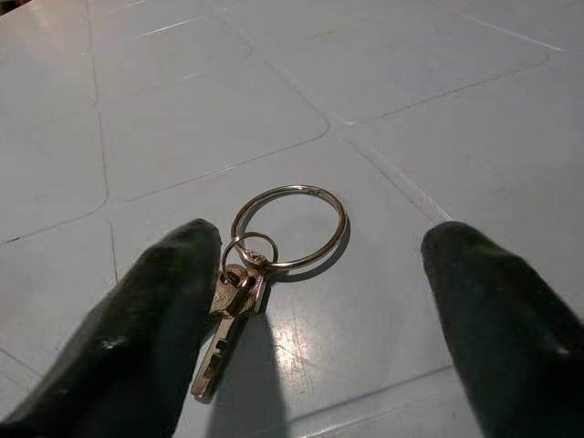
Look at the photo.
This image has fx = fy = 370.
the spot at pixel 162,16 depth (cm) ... 31.2
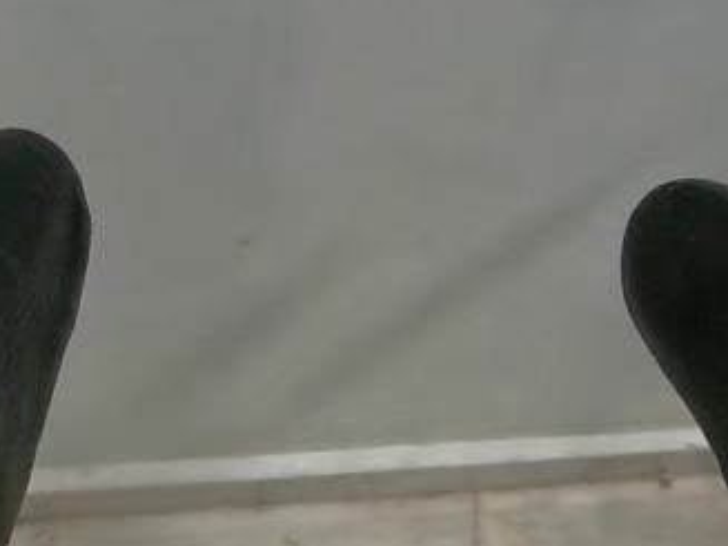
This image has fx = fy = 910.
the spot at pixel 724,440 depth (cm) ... 9.4
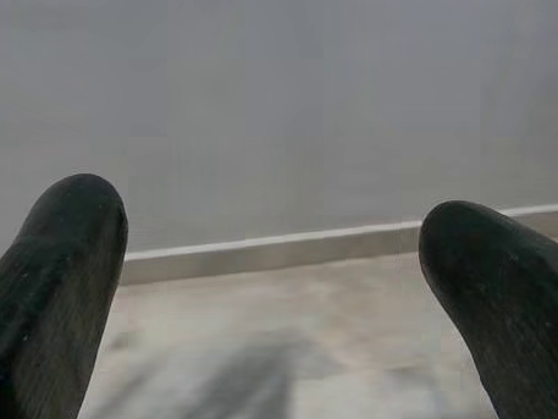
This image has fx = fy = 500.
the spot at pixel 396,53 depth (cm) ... 85.4
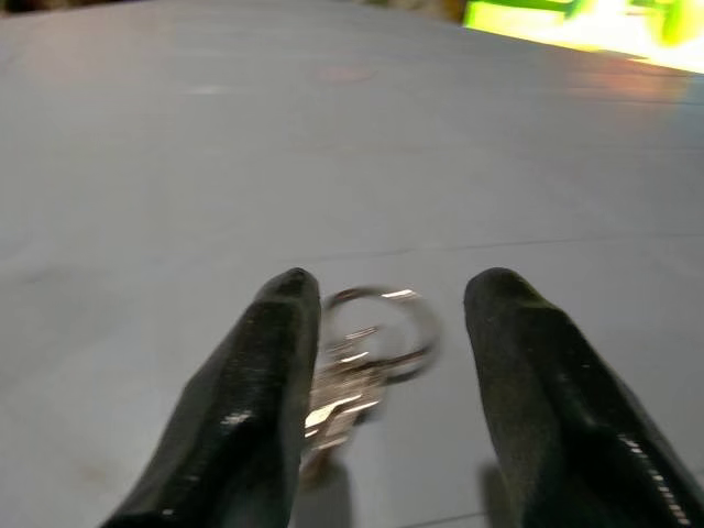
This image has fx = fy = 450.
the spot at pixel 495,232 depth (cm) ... 18.8
